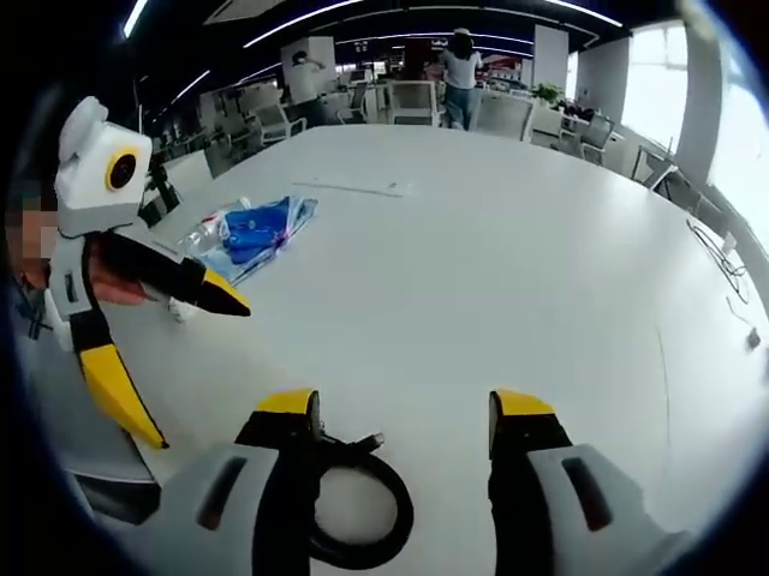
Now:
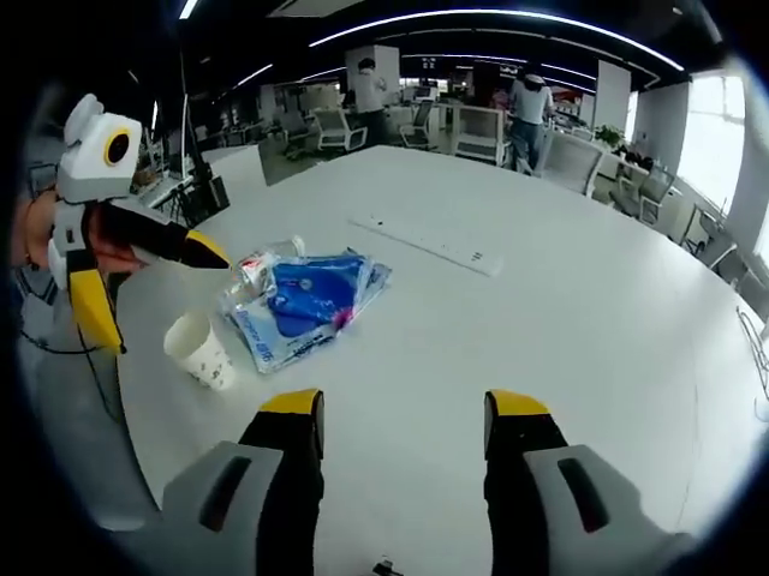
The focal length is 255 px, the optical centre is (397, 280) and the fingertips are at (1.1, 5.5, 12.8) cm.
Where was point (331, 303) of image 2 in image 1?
[269, 228]
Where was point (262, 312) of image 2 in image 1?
[219, 253]
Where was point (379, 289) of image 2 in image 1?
[308, 218]
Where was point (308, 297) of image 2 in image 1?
[253, 232]
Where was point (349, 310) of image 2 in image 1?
[284, 232]
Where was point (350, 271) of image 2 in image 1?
[283, 203]
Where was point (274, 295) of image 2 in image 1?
[228, 237]
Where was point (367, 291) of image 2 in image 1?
[299, 219]
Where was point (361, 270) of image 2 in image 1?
[291, 202]
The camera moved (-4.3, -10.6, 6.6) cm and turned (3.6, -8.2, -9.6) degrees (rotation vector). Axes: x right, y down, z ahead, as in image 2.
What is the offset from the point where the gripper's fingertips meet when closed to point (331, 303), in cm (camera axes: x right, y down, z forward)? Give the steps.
In image 1: (269, 228)
Lens distortion: too large to triangulate
Depth by eye: about 30.4 cm
Right of the camera: about -8.1 cm
Down from the camera: about 2.8 cm
Offset = (right, down, depth) - fingertips = (-8.1, 2.8, 30.4) - (1.1, 5.5, 12.8) = (-9.2, -2.7, 17.6) cm
Would closing now pinch that exact spot? no
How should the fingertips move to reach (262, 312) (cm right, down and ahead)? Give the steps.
In image 1: (219, 253)
Lens distortion: too large to triangulate
Depth by eye: about 30.5 cm
Right of the camera: about -18.1 cm
Down from the camera: about 4.3 cm
Offset = (right, down, depth) - fingertips = (-18.1, 4.3, 30.5) - (1.1, 5.5, 12.8) = (-19.2, -1.2, 17.7) cm
Would closing now pinch that exact spot? no
